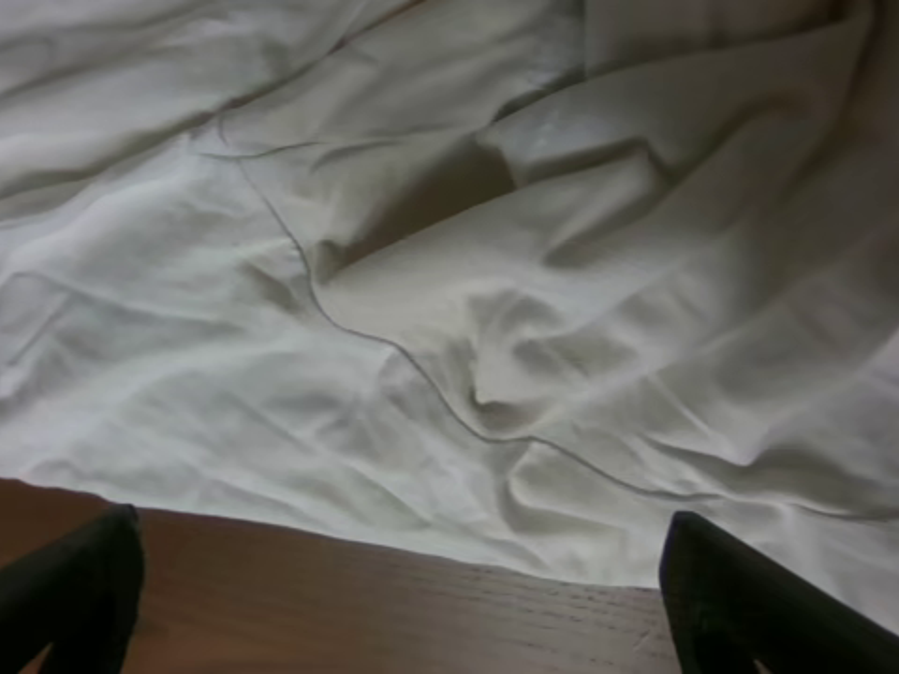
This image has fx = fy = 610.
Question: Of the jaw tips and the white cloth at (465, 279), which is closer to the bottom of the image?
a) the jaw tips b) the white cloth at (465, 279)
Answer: a) the jaw tips

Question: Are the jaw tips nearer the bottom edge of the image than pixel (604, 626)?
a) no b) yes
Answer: a) no

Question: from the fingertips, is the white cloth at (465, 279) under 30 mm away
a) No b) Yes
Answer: a) No

